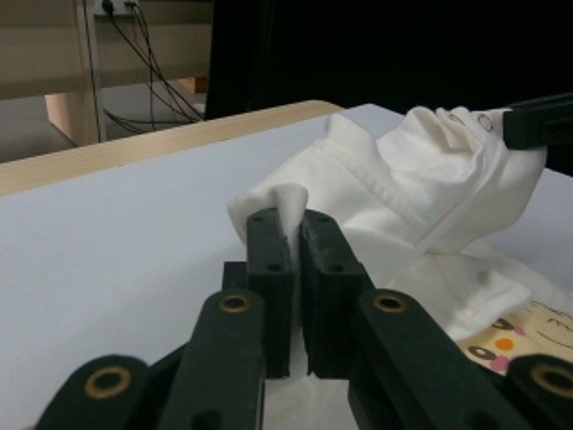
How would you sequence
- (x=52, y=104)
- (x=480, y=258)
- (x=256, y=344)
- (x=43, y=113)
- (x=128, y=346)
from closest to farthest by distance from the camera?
1. (x=256, y=344)
2. (x=128, y=346)
3. (x=480, y=258)
4. (x=52, y=104)
5. (x=43, y=113)

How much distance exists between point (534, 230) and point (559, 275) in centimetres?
6.0

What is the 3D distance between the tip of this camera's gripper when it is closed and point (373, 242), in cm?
6.9

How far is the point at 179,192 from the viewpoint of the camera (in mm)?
315

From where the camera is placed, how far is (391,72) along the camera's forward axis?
102.7cm

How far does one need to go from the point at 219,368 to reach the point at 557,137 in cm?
25.5

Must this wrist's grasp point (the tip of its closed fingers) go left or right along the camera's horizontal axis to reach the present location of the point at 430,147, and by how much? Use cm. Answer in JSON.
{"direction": "right", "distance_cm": 8.2}

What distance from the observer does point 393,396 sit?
5.7 cm

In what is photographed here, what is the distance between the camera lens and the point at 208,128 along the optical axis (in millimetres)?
493

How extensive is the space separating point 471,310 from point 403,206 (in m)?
0.113

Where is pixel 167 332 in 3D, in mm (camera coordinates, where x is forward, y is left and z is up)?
(200, 63, -62)

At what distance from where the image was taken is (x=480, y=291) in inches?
10.57

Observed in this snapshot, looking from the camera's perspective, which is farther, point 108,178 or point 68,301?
point 108,178

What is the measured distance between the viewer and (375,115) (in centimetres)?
56.2

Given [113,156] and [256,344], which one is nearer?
[256,344]

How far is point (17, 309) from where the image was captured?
0.195 metres

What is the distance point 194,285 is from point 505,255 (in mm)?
236

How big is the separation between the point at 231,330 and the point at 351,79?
1157mm

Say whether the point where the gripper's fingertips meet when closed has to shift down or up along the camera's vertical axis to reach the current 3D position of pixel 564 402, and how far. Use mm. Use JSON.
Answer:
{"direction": "down", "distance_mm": 17}

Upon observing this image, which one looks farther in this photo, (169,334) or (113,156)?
(113,156)

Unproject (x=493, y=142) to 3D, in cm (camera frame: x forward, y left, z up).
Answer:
(24.1, -12.3, 4.3)

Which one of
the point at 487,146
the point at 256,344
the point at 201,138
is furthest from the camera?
the point at 201,138

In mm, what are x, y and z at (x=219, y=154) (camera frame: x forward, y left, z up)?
(385, 68, 60)

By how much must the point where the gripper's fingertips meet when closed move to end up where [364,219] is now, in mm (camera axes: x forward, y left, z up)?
(60, -33, 6)

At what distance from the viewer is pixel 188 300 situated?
22.2cm

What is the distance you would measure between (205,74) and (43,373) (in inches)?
73.68

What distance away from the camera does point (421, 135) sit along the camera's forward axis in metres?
0.231
